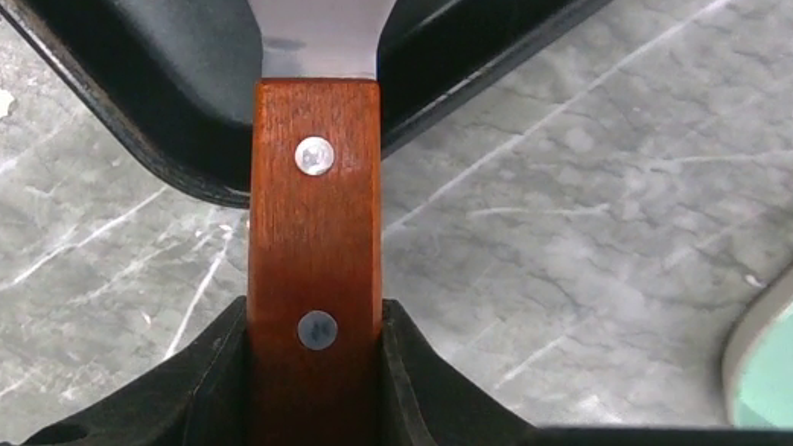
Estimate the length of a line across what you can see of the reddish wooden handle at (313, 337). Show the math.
Real size ≈ 2.2 cm
Opposite edges: (249, 336), (376, 338)
Apparent size = √((376 - 249)² + (338 - 336)²) = 127 px
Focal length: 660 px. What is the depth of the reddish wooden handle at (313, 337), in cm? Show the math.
Distance = focal length · real size / apparent size = 660 · 2.2 / 127 = 11.4 cm
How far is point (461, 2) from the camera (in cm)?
17.2
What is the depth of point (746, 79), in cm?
19.8
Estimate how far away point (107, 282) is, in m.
0.196
